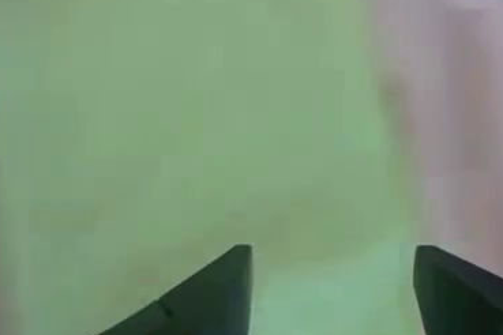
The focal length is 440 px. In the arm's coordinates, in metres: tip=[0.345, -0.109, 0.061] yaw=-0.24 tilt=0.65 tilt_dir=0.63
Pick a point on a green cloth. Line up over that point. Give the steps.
Green cloth: at (164, 82)
Spot straight below the gripper: (235, 251)
Offset right in the image ~ -0.030 m
Offset up in the image ~ 0.066 m
Image right, in the arm's axes = (cos(yaw), sin(yaw)) = (cos(-0.24), sin(-0.24)) = (0.971, -0.238)
Image up, in the arm's axes = (-sin(yaw), cos(yaw)) = (0.238, 0.971)
Move = offset right * image right + offset up * image up = -0.030 * (0.971, -0.238) + 0.066 * (0.238, 0.971) = (-0.013, 0.071) m
New position = tip + move = (0.345, -0.109) + (-0.013, 0.071) = (0.332, -0.038) m
Length of the move = sqrt((-0.013)**2 + 0.071**2) = 0.072 m
Lined up before moving (within 0.02 m)? 0.072 >= 0.02, so no
